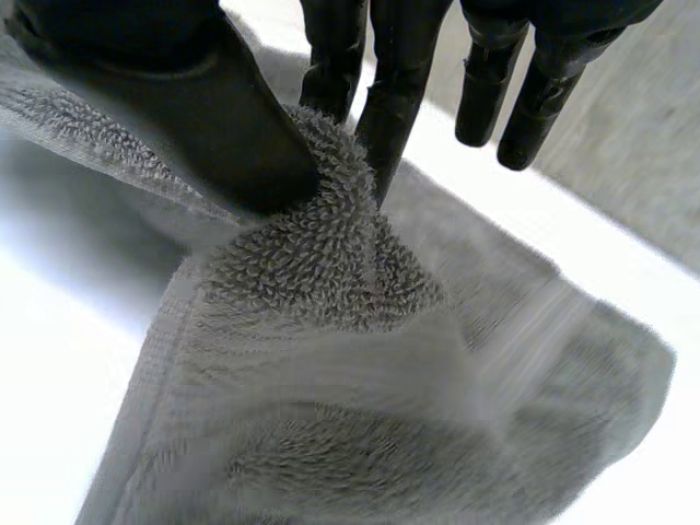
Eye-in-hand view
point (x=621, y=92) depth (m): 0.586
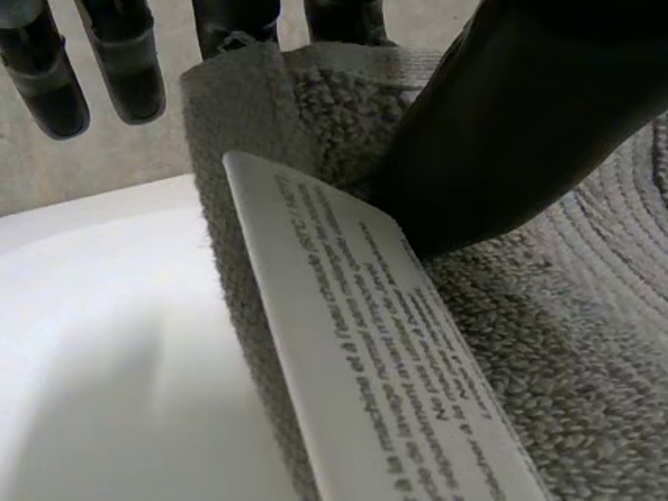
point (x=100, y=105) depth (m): 0.542
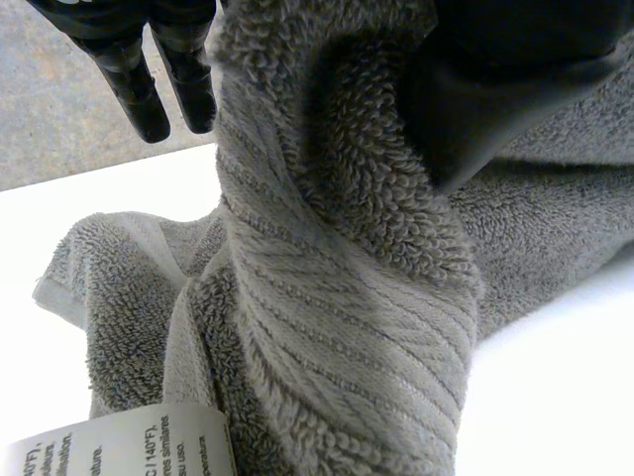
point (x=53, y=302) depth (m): 0.230
